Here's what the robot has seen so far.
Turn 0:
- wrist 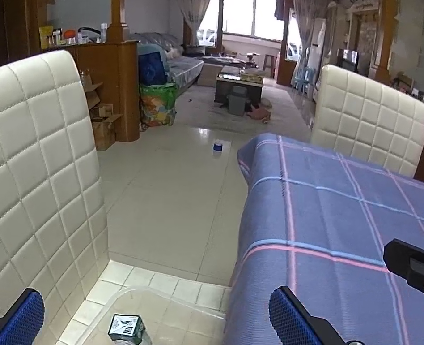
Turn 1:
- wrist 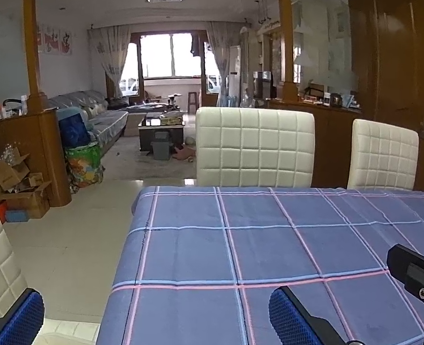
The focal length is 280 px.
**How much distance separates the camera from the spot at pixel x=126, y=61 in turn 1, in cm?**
544.2 centimeters

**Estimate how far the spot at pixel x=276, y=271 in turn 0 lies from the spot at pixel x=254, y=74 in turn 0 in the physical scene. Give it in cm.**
331.7 centimeters

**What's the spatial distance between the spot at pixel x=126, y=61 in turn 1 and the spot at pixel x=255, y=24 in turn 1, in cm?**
277.9 centimeters

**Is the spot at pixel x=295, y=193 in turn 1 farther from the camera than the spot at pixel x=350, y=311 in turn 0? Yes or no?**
yes

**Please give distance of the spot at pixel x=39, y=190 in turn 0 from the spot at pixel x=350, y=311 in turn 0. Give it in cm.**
44.1 centimeters

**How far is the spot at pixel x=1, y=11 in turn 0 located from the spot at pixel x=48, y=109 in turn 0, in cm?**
262.8 centimeters

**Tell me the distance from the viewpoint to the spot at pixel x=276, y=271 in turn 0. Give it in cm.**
28.8 centimeters

